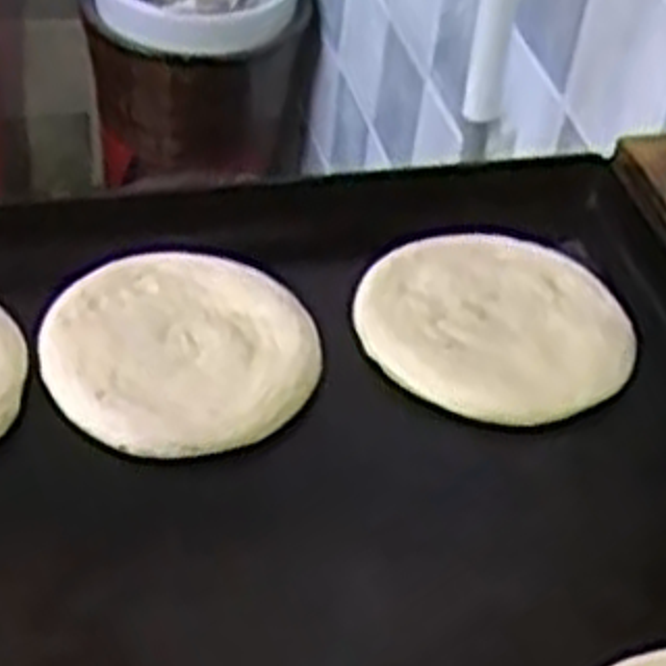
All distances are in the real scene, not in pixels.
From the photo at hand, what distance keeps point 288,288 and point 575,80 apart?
0.545m

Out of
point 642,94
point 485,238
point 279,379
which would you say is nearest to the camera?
point 279,379

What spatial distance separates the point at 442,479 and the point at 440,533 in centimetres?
3.0

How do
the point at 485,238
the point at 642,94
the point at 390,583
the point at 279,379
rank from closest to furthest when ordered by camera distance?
the point at 390,583 → the point at 279,379 → the point at 485,238 → the point at 642,94

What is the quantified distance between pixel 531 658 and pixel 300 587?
0.097m

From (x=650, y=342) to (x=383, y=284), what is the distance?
132 mm

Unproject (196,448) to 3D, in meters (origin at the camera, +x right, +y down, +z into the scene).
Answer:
(-0.060, 0.051, 0.618)

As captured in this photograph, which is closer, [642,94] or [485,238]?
[485,238]

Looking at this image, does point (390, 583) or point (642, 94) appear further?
point (642, 94)

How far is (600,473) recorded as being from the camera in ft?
2.130

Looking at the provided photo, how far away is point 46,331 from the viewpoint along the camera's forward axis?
26.02 inches

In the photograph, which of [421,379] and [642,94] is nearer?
[421,379]

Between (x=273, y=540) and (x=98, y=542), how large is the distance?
0.242 feet

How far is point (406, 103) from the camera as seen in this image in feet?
5.077

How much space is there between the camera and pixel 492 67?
3.560 ft

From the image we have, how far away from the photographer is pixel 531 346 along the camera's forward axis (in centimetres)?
68.6

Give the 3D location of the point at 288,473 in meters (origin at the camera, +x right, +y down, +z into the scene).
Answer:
(-0.020, 0.062, 0.619)

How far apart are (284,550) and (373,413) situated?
0.092 meters

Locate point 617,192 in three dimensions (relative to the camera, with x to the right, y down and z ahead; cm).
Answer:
(15.3, -7.4, 78.8)

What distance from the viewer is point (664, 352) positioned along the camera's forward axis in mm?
696

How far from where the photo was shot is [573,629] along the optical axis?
1.936 ft

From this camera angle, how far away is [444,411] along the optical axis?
0.655 meters

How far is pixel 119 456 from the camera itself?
620 millimetres
